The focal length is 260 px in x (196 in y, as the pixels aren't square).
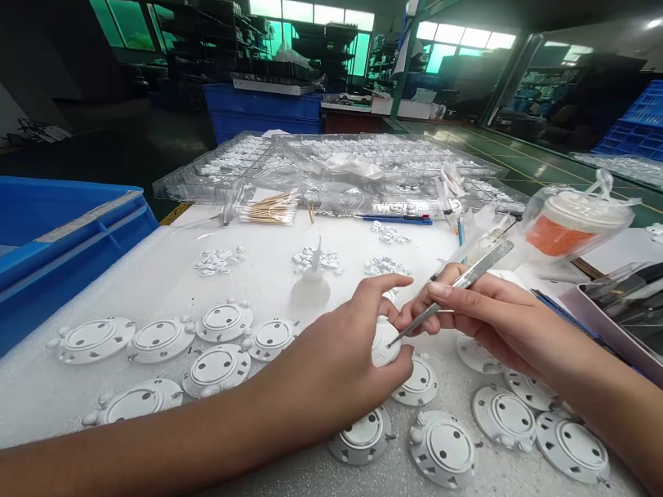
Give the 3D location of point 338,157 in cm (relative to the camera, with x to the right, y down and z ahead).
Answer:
(1.5, -22.7, 46.8)

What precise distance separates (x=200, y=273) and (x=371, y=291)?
7.93 inches

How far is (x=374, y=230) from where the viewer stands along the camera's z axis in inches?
14.76

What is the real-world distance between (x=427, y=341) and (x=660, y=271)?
0.252 metres

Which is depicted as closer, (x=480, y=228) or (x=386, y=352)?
(x=386, y=352)

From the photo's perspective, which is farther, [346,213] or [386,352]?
[346,213]

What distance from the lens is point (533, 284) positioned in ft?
0.966

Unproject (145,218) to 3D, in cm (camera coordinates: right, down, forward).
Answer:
(-26.1, -5.7, 38.9)

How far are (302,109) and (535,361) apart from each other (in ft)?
5.915

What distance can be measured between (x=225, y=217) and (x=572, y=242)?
45.4cm

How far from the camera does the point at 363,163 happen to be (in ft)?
1.334

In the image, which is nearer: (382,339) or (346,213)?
(382,339)

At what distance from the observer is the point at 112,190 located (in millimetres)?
345

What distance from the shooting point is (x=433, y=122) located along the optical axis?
1.562 metres

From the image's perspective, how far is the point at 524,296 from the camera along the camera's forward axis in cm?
15.7

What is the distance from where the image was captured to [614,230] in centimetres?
25.5

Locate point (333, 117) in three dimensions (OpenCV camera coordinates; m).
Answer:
(0.022, -1.146, 1.600)

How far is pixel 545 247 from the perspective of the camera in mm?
306

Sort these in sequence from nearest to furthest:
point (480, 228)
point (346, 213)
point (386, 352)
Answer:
1. point (386, 352)
2. point (480, 228)
3. point (346, 213)

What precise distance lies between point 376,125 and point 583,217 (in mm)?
1751

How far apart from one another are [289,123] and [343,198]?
1.452 meters

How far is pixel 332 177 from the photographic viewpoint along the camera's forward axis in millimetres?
419

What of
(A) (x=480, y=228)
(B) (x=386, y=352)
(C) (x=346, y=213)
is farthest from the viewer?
(C) (x=346, y=213)
